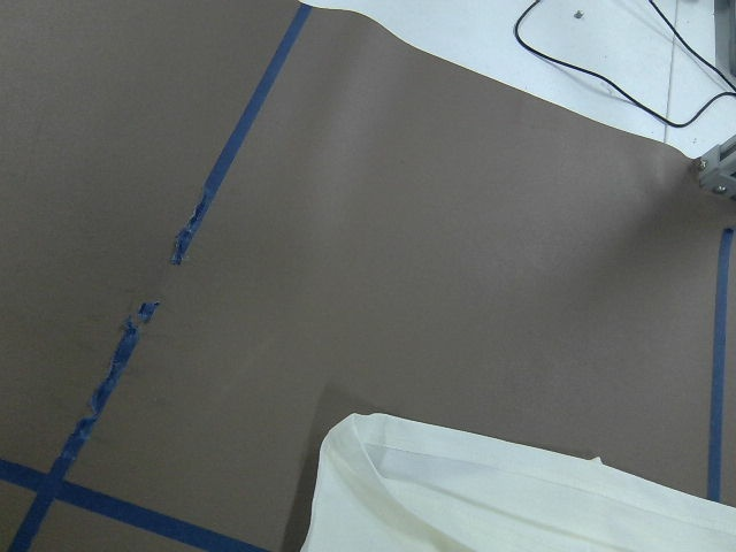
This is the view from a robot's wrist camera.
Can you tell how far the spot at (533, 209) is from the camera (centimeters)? 42
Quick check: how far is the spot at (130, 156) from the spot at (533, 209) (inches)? 12
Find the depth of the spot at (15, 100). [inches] 14
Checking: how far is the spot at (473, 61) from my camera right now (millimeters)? 596
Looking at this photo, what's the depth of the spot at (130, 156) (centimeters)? 37
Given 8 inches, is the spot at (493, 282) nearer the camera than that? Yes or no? no
